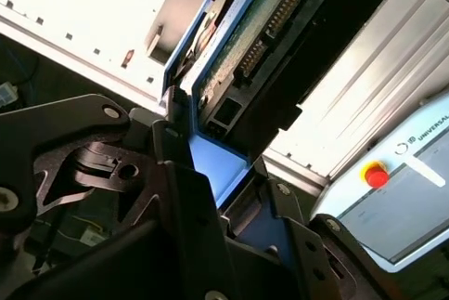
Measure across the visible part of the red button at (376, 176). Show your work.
True span ≈ 3.0 cm
Opposite edges: (369, 184), (384, 169)
Span in the image = √((384 - 369)² + (184 - 169)²) = 21 px
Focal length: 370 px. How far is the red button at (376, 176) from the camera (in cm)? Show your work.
Distance = focal length × true span / span in the image = 370 × 3.0 / 21 = 52.9 cm
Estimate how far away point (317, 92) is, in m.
0.509
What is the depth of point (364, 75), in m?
0.496
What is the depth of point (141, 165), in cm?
11.4
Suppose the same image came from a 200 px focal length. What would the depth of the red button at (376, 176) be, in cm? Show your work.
Distance = focal length × true span / span in the image = 200 × 3.0 / 21 = 28.6 cm
